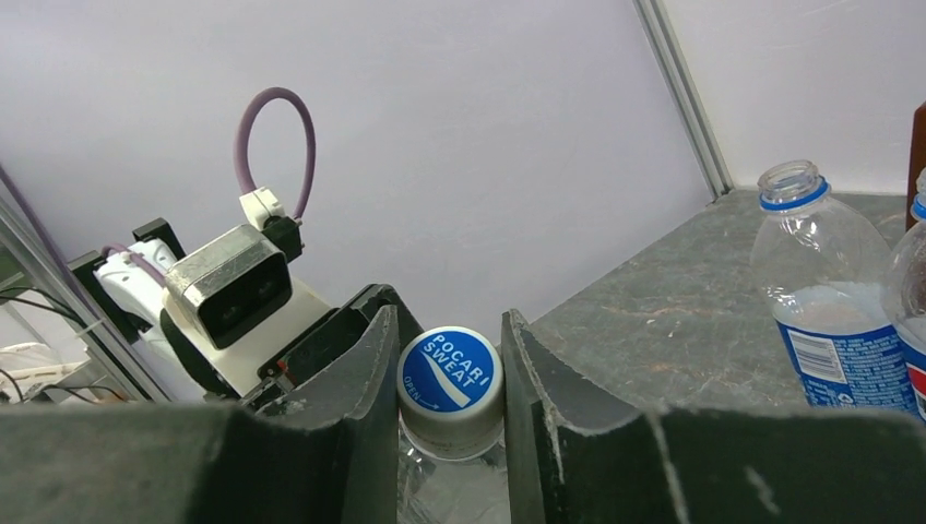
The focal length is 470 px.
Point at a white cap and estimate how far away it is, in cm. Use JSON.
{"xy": [451, 377], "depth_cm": 11.8}
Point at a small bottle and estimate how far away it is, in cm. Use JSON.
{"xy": [904, 275], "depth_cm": 20.8}
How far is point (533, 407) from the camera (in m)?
0.077
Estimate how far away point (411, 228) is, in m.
0.784
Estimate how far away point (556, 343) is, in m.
0.678
